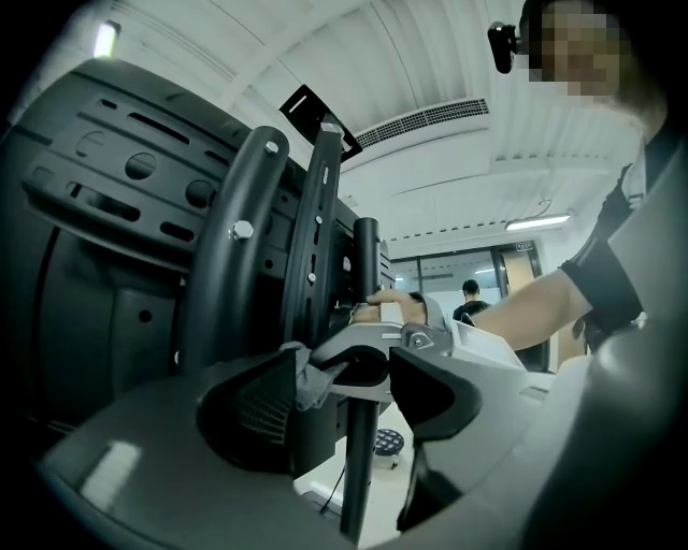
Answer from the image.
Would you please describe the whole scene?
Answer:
This is a wide-angle view of an indoor room with a pale, ribbed ceiling and bright lights. A large black panel with slotted metal brackets and dark tubes fills the left side, with gripper jaws in the foreground. A person with a blurred face is on the right, and another person in dark clothing is in the background.
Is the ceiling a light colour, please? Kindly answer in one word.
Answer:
Yes
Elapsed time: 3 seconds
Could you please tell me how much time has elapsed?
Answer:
The elapsed time is 3 seconds.
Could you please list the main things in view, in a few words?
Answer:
Black stand, cloth, gripper, people, ceiling lights
Any idea how far the spot at pixel (391,184) is from the grey cloth at (310,377) (inches)?
Answer:
about 70.6 inches
Could you estimate how far the spot at pixel (230,339) is from the camera (inches)?
Answer:
about 3.5 inches
